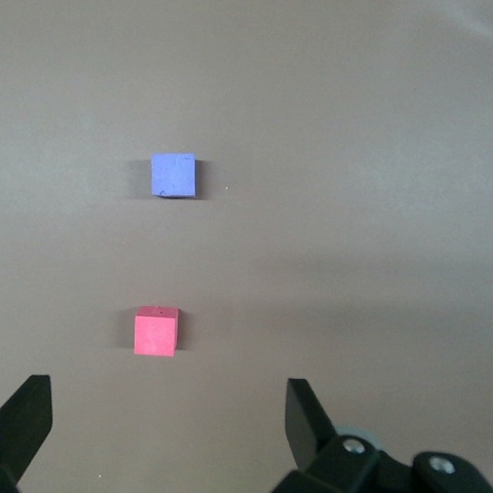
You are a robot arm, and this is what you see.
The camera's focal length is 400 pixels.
If the gripper moves 20 centimeters in the direction it points, is it still short of the purple-blue cube at (174, 169), or not? Return JSON.

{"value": true}

Gripper-frame vertical error to the purple-blue cube at (174, 169) in centimeters? Return JSON. Use signs: + is up.

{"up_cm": 14.2}

How far must the jaws travel forward to reach the level of the red-pink cube at (155, 323) in centimeters? Return JSON.

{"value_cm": 42.0}

Horizontal alignment with the red-pink cube at (155, 323) requires moving which way, left or right? Return JSON.

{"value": "left"}

